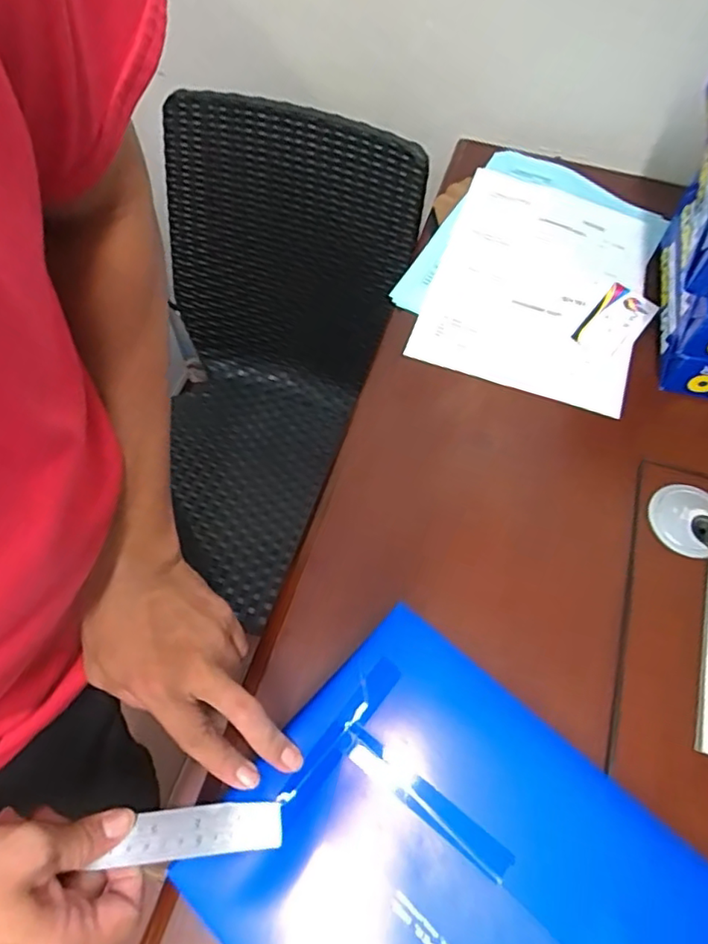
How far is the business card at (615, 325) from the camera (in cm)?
60.2
